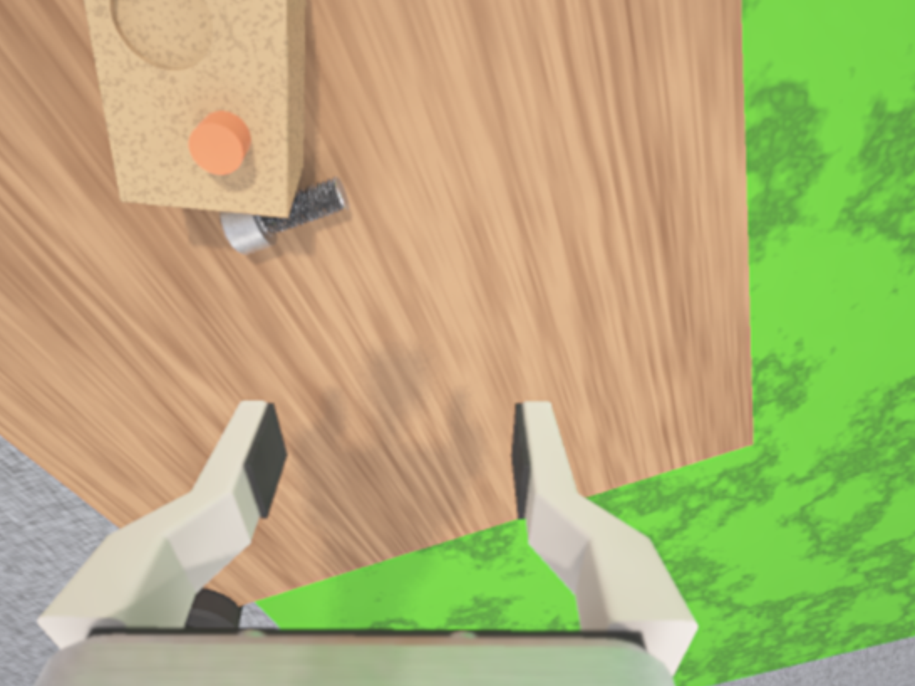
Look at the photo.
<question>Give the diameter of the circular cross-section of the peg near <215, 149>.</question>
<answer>approx. 1.6 cm</answer>
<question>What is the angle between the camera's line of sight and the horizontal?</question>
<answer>approx. 52°</answer>
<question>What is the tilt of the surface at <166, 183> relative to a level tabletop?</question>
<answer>approx. 0°</answer>
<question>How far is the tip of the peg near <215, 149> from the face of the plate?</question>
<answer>approx. 1.5 cm</answer>
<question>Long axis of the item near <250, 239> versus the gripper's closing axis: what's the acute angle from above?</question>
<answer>approx. 17°</answer>
